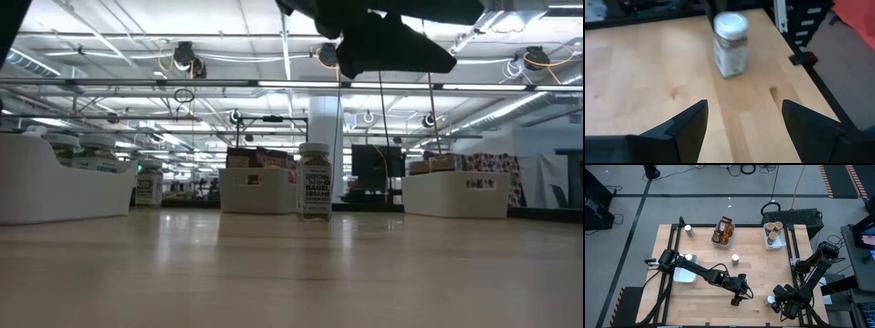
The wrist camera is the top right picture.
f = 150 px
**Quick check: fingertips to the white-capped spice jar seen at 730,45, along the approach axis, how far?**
about 124 mm

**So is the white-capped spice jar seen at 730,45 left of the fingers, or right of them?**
left

